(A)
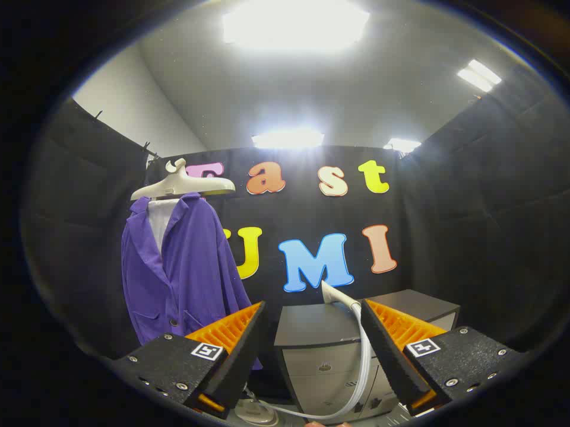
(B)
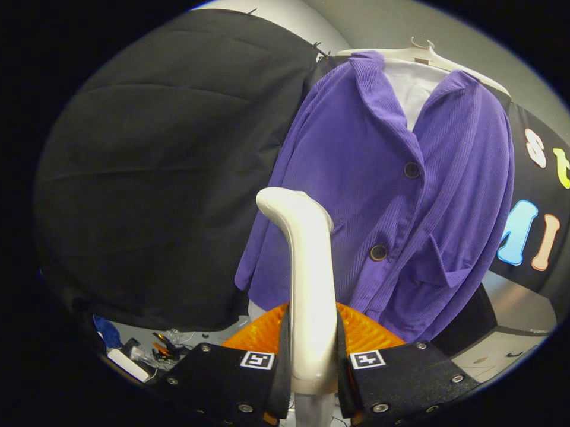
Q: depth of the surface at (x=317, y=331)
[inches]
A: Around 4 inches.
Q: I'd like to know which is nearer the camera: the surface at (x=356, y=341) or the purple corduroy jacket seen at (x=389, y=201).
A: The surface at (x=356, y=341) is nearer the lens.
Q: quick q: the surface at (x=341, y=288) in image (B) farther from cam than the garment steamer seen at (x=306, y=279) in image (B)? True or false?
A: True.
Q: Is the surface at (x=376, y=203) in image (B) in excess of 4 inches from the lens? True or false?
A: True.
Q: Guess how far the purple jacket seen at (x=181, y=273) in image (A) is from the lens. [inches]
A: The depth is 16 inches.
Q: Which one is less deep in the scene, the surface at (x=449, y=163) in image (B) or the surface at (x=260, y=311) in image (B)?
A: the surface at (x=449, y=163) in image (B)
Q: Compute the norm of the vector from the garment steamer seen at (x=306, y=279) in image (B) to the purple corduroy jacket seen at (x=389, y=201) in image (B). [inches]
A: They're about 6 inches apart.
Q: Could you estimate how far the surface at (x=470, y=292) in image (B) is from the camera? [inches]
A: 6 inches.
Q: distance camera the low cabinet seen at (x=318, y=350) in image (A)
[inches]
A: Approximately 13 inches.
